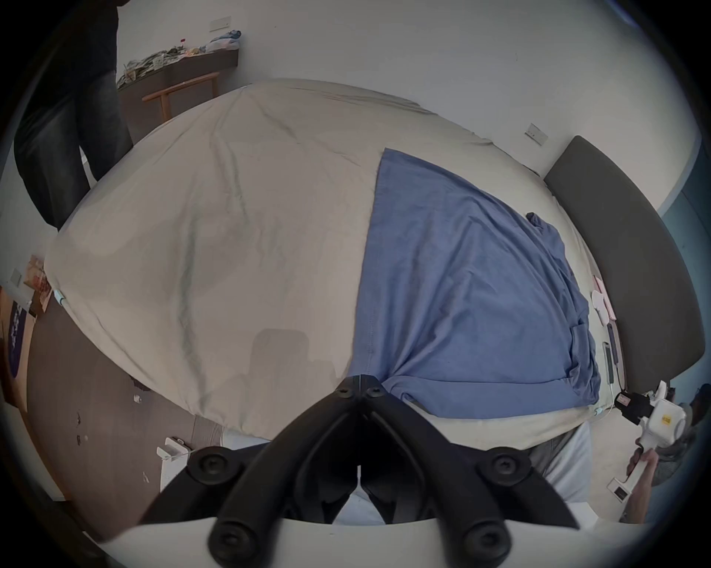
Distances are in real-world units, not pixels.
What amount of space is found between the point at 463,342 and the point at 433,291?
0.247 feet

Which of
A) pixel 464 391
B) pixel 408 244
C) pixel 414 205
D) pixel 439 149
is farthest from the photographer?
pixel 439 149

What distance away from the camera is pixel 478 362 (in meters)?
0.225

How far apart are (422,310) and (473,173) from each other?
549 mm

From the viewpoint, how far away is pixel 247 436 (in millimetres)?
141

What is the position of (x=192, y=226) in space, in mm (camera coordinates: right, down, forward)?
(-223, -79, 225)

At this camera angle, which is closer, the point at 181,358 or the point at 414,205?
the point at 181,358

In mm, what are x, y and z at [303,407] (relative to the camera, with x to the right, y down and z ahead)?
(-48, 111, 166)

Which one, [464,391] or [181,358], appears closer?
[181,358]

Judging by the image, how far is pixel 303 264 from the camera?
0.237 m

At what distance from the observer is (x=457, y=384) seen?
0.203 meters

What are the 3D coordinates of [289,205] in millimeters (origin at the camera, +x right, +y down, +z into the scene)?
(-94, -112, 276)

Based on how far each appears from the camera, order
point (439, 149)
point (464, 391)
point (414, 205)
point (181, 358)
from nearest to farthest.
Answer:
point (181, 358), point (464, 391), point (414, 205), point (439, 149)

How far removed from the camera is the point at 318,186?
0.309 meters

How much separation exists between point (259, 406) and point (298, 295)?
0.390 ft

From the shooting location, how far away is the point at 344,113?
1.792ft

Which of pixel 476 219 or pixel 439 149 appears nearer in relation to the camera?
pixel 476 219

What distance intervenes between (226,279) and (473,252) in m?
0.365

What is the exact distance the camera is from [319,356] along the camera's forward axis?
19.3cm

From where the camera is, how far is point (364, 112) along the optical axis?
0.600 m

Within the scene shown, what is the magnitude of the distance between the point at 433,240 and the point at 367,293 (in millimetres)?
149

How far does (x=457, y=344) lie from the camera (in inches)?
9.03

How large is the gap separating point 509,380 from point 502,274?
0.186 m
